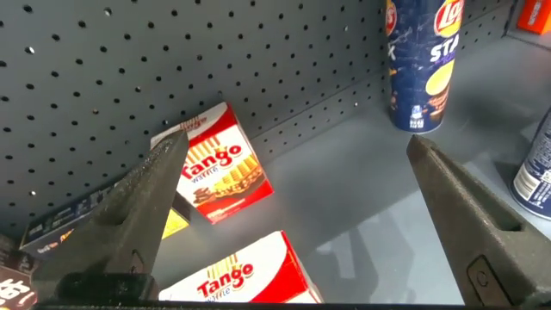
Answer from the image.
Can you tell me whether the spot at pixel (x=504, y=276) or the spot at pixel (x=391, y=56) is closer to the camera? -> the spot at pixel (x=504, y=276)
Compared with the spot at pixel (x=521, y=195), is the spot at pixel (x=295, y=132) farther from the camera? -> yes
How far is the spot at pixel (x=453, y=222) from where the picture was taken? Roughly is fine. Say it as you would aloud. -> nine centimetres
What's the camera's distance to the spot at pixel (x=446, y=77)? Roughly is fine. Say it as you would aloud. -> thirty-two centimetres
